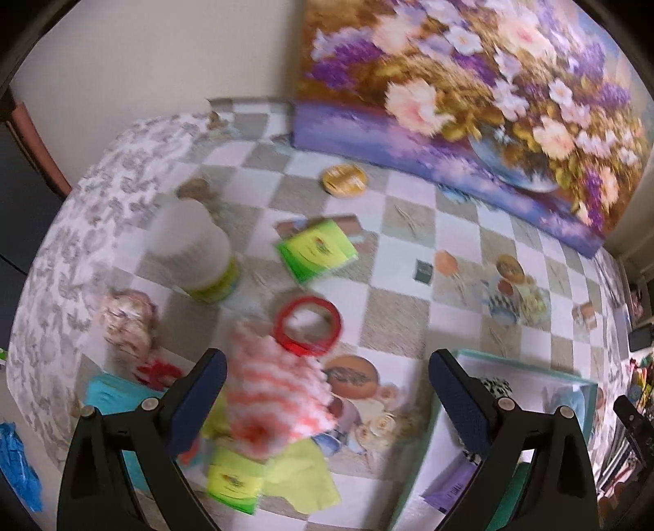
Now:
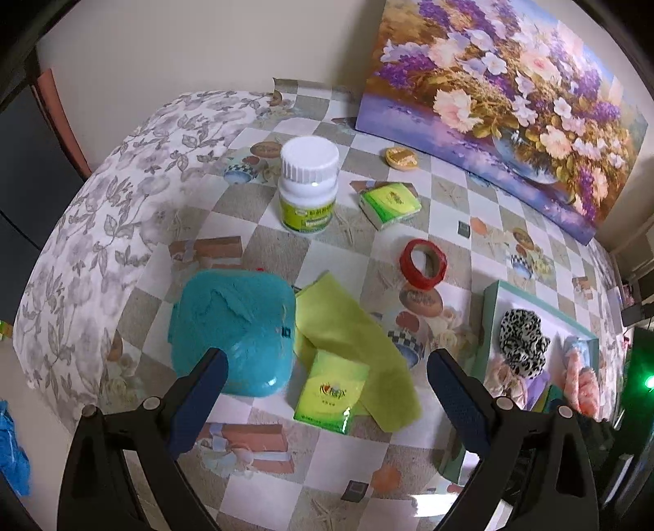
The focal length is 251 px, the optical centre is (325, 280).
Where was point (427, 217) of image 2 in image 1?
[371, 262]
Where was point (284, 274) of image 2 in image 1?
[191, 350]
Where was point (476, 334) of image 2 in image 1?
[423, 414]
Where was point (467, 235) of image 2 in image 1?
[427, 280]
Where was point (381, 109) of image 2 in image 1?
[321, 118]
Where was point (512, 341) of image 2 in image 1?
hidden
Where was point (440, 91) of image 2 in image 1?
[392, 85]
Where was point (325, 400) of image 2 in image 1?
[227, 486]
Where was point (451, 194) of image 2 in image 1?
[411, 221]
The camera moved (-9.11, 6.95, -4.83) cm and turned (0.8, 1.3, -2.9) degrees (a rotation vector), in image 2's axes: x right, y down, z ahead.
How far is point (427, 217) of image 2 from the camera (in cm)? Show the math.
In image 1: (371, 262)
Lens distortion: too large to triangulate
Depth by eye ~ 30.3 cm
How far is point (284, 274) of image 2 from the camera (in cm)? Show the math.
In image 1: (191, 350)
Lens distortion: too large to triangulate
Depth by eye ~ 25.4 cm
